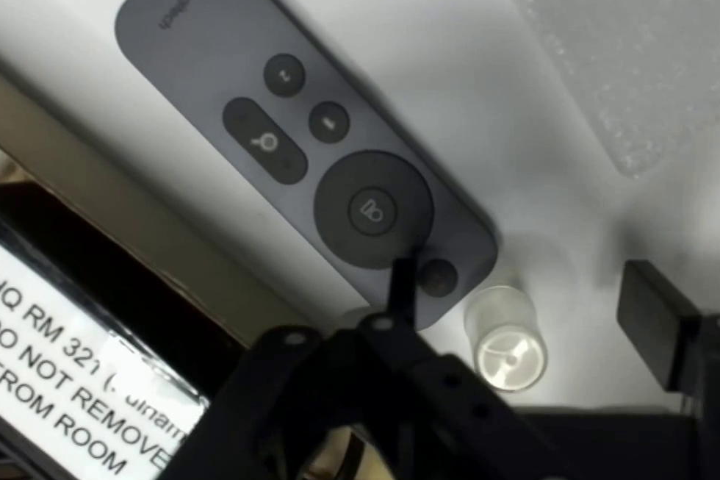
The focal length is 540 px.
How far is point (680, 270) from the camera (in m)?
0.180
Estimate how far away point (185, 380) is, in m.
0.141
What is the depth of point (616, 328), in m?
0.185
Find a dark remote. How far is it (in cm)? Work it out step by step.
Location: (275, 108)
Edges: (254, 187), (355, 88)
Size in pixels = √((355 − 254)² + (187 − 88)²) = 141 px
Real size ≈ 4.5 cm
Distance = focal length × real size / size in pixels = 540 × 4.5 / 141 = 17.2 cm
